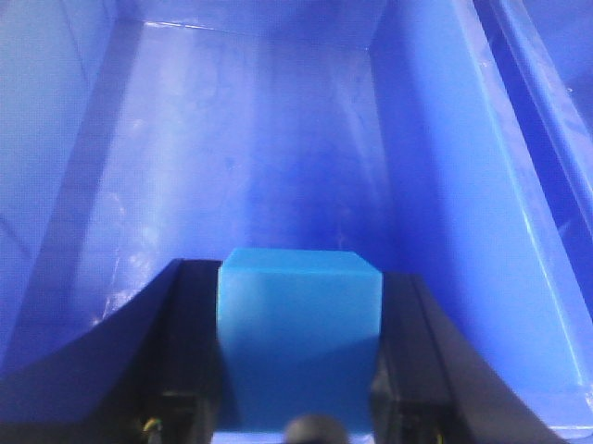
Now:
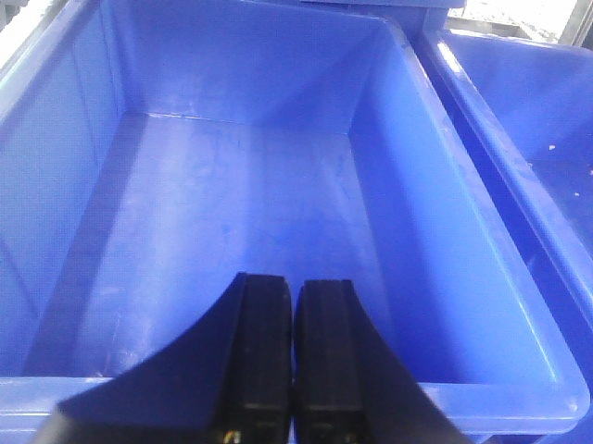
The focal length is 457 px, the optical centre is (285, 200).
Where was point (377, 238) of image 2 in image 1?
[393, 176]
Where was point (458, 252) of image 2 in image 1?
[484, 213]
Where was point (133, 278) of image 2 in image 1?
[131, 216]
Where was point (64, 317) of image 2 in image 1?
[59, 258]
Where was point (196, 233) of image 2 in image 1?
[198, 166]
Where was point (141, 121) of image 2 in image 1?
[136, 31]
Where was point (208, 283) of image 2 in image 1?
[209, 223]
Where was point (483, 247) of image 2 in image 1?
[515, 216]
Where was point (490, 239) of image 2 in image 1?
[525, 208]
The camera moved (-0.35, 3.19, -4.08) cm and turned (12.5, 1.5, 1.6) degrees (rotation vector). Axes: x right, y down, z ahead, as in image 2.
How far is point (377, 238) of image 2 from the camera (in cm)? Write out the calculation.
Same point in image 1: (393, 176)
Lens distortion: small
Without the rotation = (393, 176) rotated by (-12.5, -1.5, -1.6) degrees = (382, 273)
Shift in y = 273 − 238 = 35 px
Pixels from centre = 273 − 200 = 73 px
Depth = (focal length × move down − pixels from centre × move ahead) ÷ shift = (457 × 3.19 − 73 × (-4.08)) ÷ 35 = (1457.83 − (-297.84)) ÷ 35 = 1755.67 ÷ 35 = 50.2 cm
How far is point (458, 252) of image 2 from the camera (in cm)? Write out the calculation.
Same point in image 1: (484, 213)
Lens distortion: small
Without the rotation = (484, 213) rotated by (-12.5, -1.5, -1.6) degrees = (477, 309)
Shift in y = 309 − 252 = 57 px
Pixels from centre = 309 − 200 = 109 px
Depth = (focal length × move down − pixels from centre × move ahead) ÷ shift = (457 × 3.19 − 109 × (-4.08)) ÷ 57 = (1457.83 − (-444.72)) ÷ 57 = 1902.55 ÷ 57 = 33.4 cm
